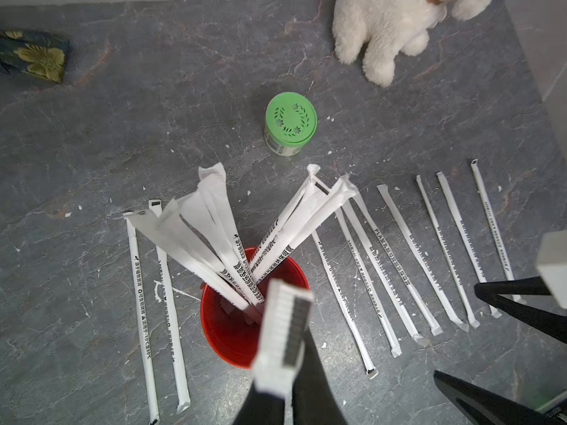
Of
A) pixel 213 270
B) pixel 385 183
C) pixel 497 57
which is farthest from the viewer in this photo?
pixel 497 57

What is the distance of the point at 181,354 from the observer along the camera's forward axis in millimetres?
292

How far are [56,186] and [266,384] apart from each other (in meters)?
0.359

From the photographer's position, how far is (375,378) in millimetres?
332

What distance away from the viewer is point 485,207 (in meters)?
0.399

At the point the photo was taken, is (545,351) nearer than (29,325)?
No

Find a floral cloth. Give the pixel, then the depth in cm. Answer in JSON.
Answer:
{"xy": [12, 51], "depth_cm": 27.6}

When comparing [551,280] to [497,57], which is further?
[497,57]

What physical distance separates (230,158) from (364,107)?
9.08 inches

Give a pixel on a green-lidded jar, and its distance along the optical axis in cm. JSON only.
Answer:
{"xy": [291, 123], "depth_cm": 30.3}

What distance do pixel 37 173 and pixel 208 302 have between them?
0.268 m

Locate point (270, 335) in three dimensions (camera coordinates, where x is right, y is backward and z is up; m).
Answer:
(-0.003, -0.066, -0.031)

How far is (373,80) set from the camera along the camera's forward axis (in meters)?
0.386

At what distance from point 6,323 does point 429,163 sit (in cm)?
59.0

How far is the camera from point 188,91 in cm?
33.6

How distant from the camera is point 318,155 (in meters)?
0.358

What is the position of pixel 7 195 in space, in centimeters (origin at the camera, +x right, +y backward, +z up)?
(-31.9, -28.3, 1.9)

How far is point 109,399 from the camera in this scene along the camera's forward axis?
0.277 meters

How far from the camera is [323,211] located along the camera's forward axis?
152 millimetres
